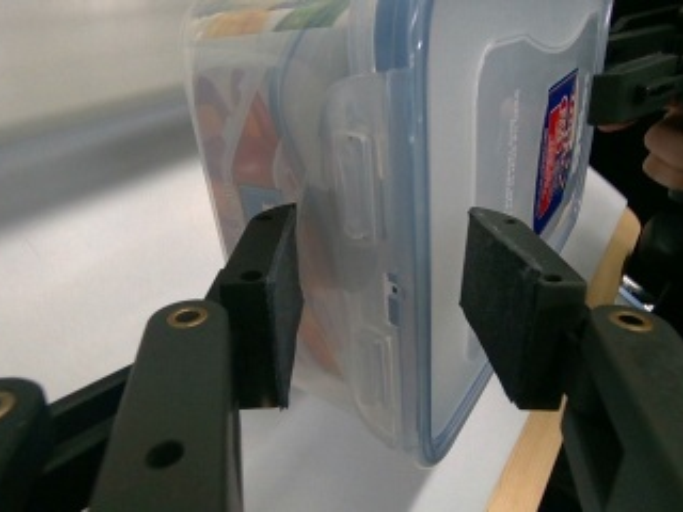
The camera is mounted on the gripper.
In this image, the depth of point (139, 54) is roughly 27.3 centimetres.
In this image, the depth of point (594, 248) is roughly 39.2 centimetres.
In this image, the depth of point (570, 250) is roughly 37.1 centimetres.
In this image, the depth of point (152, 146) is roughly 25.5 centimetres.
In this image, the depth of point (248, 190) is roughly 14.9 centimetres.
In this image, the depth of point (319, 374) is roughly 16.5 centimetres.
